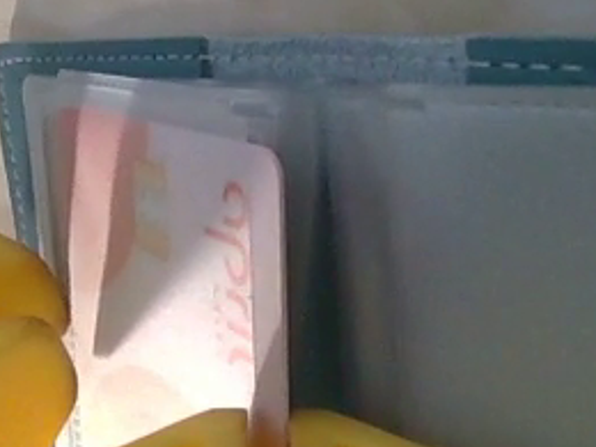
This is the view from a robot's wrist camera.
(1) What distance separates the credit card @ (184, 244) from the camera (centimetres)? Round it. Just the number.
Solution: 11
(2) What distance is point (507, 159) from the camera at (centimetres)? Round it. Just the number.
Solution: 9
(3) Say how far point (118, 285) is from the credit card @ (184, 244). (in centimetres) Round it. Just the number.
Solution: 2
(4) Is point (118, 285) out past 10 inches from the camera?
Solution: no
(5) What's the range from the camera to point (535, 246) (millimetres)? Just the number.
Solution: 87
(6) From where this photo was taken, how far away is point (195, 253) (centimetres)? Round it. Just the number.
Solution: 11
